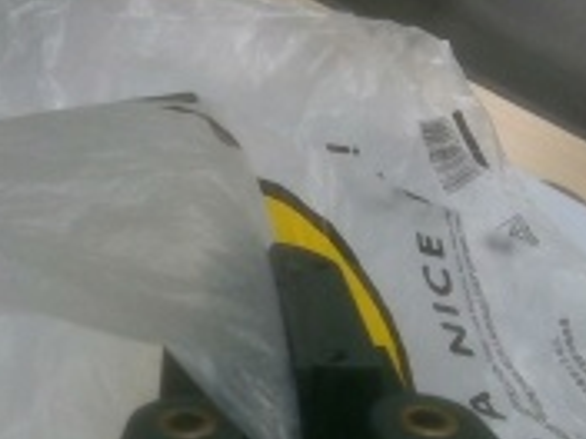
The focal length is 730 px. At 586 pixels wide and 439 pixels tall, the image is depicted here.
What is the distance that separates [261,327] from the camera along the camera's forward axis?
0.09 meters

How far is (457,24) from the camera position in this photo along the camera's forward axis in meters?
2.04

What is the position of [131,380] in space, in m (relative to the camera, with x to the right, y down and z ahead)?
(-0.057, 0.056, 0.246)

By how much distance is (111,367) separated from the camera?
247 mm

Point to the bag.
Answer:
[48, 214]

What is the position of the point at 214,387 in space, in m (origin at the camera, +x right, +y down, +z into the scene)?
(-0.009, 0.019, 0.081)

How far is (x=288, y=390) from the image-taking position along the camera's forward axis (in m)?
0.08

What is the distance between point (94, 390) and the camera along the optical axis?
0.24 metres

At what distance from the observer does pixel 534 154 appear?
469 millimetres

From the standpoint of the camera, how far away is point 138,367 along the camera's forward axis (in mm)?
251

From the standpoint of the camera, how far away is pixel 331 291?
3.77 inches
